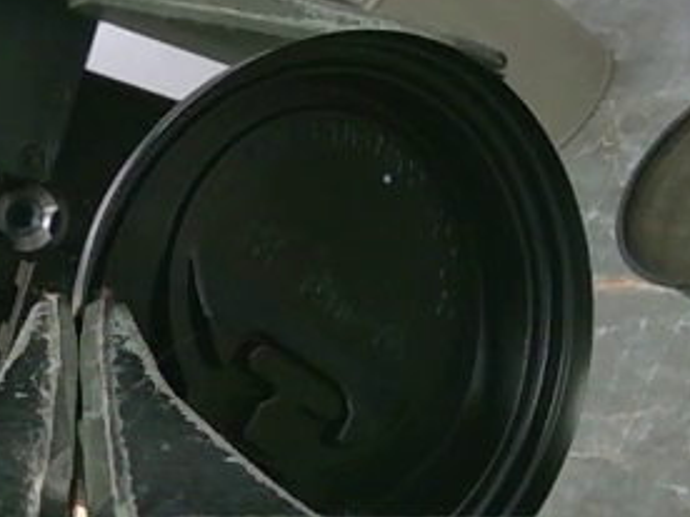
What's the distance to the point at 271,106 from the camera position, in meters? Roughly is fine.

Approximately 0.16 m

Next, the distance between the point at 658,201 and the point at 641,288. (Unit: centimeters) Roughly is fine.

Approximately 13 cm

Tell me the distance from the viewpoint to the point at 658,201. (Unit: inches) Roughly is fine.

Approximately 16 in

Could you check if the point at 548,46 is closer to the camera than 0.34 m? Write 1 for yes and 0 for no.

0

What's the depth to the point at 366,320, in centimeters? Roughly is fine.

Approximately 18 cm

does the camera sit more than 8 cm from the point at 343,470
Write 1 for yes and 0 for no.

1

